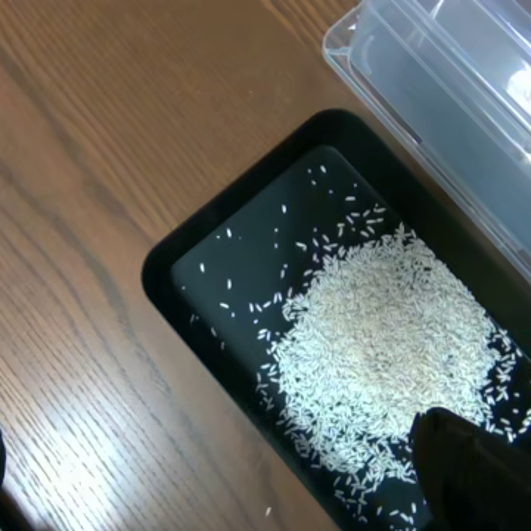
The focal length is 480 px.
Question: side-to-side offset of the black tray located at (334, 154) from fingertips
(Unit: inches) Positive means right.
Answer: 3.8

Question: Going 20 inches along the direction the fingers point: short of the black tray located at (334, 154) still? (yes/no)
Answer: no

